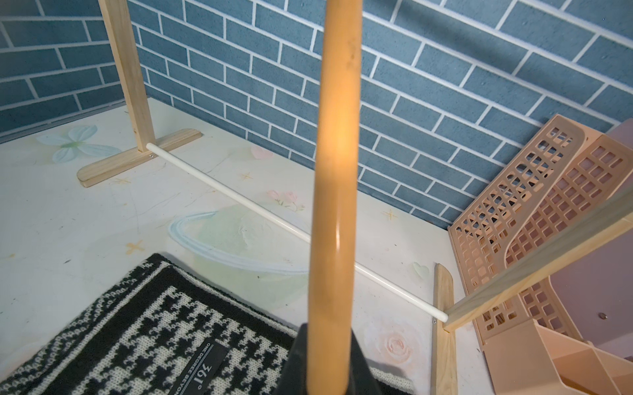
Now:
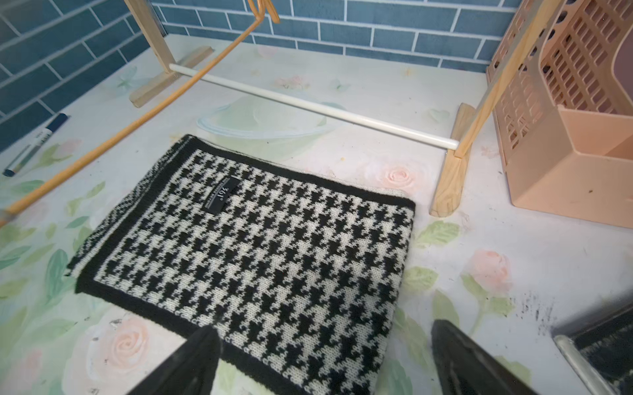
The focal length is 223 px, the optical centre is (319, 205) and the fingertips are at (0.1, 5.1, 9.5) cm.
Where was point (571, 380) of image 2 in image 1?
out of view
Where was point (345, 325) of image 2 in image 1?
out of view
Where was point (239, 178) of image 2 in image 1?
[225, 345]
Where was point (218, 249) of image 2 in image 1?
out of view
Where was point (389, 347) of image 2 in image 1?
out of view
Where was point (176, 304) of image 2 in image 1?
out of view
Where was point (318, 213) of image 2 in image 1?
out of view
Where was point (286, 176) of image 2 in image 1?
[287, 347]
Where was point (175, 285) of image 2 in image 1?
out of view
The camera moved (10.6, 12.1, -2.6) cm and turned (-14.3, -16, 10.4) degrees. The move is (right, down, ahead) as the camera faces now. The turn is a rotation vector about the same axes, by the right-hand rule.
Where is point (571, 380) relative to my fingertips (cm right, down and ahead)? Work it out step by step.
Match in image 1: out of view, so can't triangulate
Estimated depth ≈ 19.9 cm
Right of the camera ≈ 22.8 cm
Down from the camera ≈ 14.7 cm
From the fingertips = (right, down, depth) − fingertips = (22.8, 14.7, 19.9) − (0.1, 5.1, 9.5) = (22.7, 9.6, 10.4) cm
Between the fingers? no
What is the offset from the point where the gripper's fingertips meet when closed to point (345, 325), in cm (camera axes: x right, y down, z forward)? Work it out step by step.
Match in image 1: out of view, so can't triangulate
Estimated depth ≈ 21.3 cm
Right of the camera ≈ 2.5 cm
Down from the camera ≈ 10.7 cm
From the fingertips = (right, down, depth) − fingertips = (2.5, 10.7, 21.3) − (0.1, 5.1, 9.5) = (2.4, 5.6, 11.8) cm
Between the fingers? no
